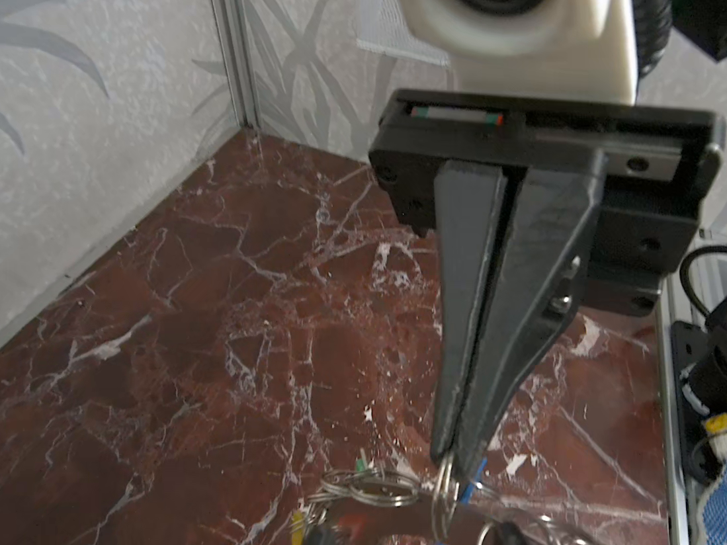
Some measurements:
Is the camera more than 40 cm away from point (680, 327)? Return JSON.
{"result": true}
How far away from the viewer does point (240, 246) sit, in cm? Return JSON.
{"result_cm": 63.1}
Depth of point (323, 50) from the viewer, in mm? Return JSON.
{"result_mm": 749}
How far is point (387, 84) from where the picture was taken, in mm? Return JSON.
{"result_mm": 739}
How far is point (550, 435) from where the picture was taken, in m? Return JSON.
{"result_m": 0.447}
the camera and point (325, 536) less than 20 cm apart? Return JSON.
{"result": true}
